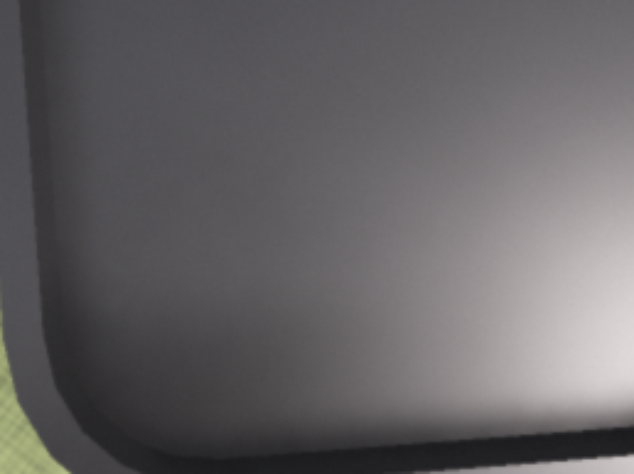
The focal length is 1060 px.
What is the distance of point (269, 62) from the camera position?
0.726 ft

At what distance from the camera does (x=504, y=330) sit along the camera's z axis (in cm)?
22.6

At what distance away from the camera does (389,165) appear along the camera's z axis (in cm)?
22.4

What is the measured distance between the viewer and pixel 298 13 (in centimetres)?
22.2

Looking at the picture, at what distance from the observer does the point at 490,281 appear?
0.23m

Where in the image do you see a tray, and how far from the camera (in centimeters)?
[431,148], 22.5 centimeters

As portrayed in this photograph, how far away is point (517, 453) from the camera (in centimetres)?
20.6

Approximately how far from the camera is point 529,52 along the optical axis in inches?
8.97
